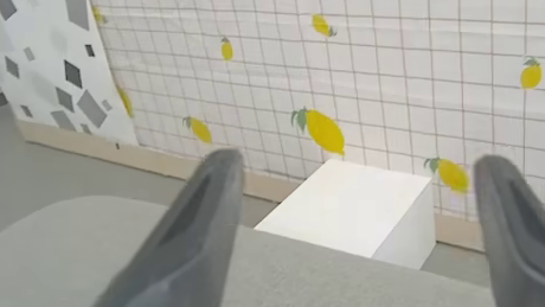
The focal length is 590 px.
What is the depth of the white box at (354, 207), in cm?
101.0
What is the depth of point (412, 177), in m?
1.03
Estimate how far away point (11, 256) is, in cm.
60.2
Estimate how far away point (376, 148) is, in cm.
105.6
